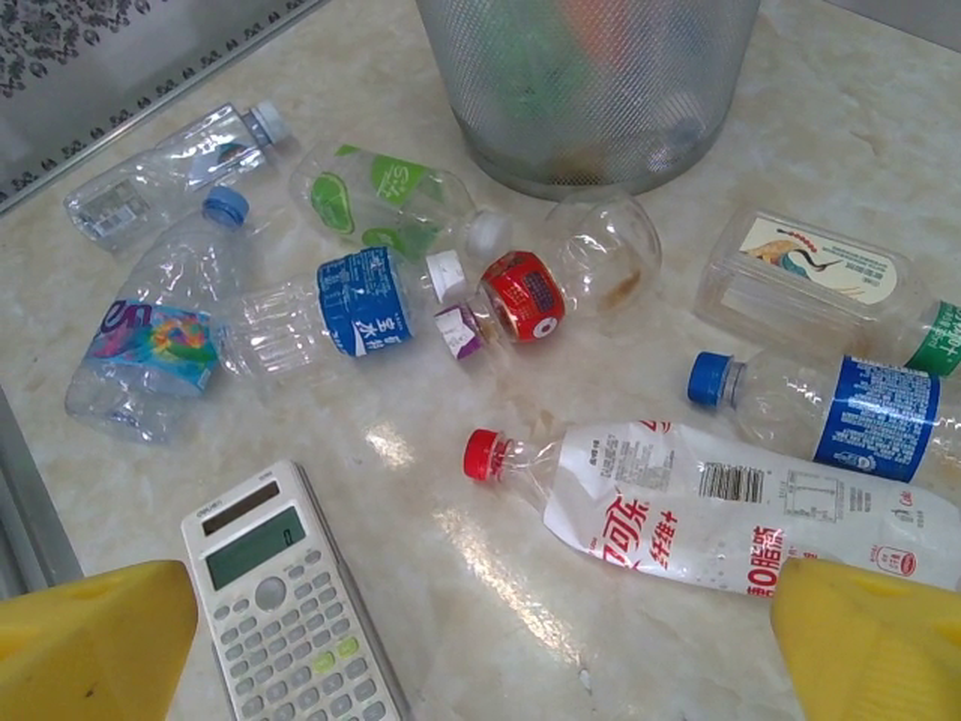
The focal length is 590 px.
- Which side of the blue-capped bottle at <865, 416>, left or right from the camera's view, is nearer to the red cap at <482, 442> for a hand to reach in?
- left
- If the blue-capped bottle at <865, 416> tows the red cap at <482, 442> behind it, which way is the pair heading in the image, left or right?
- right
